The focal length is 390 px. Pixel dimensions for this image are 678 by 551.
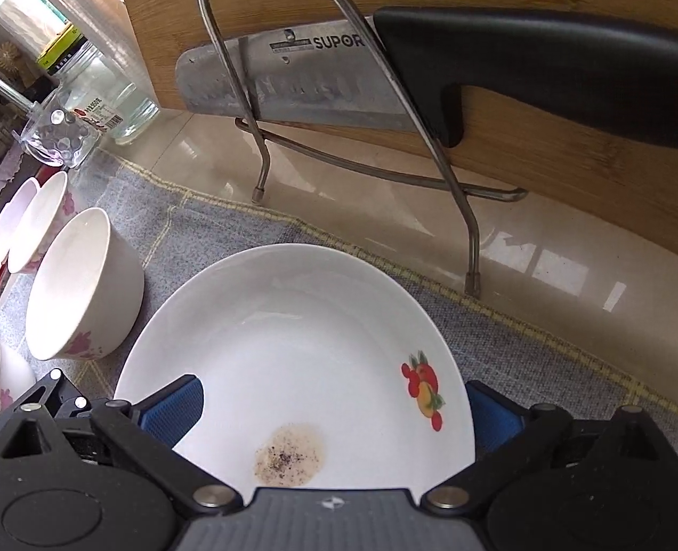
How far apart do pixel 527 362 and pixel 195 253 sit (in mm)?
201

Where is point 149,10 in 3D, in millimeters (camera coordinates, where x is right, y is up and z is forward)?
(-113, 162, 181)

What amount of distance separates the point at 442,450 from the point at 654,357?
97 millimetres

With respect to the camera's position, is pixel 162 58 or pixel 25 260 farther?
pixel 25 260

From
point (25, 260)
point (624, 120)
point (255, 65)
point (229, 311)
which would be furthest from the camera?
point (25, 260)

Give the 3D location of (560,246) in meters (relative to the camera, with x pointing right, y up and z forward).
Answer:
(0.100, 0.014, 0.158)

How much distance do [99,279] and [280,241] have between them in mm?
107

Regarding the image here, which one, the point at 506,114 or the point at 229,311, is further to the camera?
the point at 229,311

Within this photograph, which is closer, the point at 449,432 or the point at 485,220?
the point at 449,432

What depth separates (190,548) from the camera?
41 millimetres

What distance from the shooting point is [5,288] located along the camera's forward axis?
416 millimetres

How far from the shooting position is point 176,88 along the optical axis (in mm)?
221

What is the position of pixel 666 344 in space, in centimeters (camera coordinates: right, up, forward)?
(13.6, -2.7, 12.1)

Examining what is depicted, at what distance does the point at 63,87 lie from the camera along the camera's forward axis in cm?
31.2

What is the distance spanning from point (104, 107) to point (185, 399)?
362 millimetres

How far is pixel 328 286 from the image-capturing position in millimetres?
168

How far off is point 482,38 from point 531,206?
112 millimetres

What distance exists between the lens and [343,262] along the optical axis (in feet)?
0.53

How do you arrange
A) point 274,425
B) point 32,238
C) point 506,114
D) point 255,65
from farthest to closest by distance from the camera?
1. point 32,238
2. point 274,425
3. point 255,65
4. point 506,114

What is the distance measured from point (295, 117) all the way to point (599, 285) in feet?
0.50

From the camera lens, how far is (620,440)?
0.06 metres

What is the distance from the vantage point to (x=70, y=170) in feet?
1.45

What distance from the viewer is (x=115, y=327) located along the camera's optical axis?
0.721 feet
